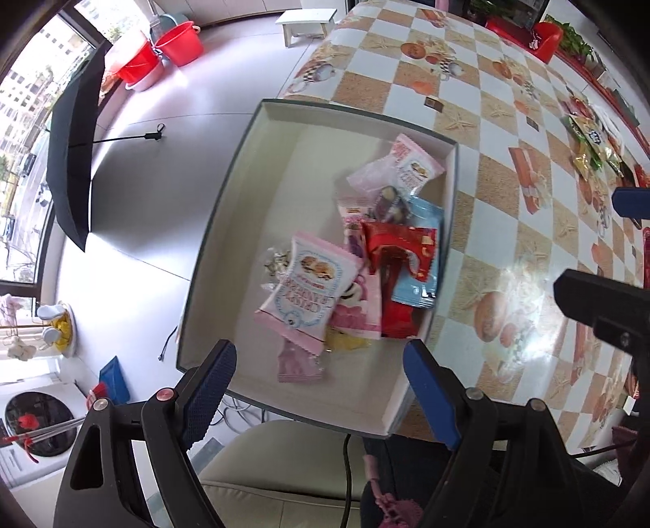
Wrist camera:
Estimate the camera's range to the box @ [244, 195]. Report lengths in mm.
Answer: ~231 mm
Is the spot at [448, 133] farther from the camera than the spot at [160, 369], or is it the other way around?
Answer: the spot at [160, 369]
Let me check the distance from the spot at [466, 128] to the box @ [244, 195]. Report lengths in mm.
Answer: ~266 mm
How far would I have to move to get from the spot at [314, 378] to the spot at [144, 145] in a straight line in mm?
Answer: ~1402 mm
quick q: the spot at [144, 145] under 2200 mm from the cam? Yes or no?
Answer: yes
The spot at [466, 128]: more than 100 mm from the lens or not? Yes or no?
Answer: yes
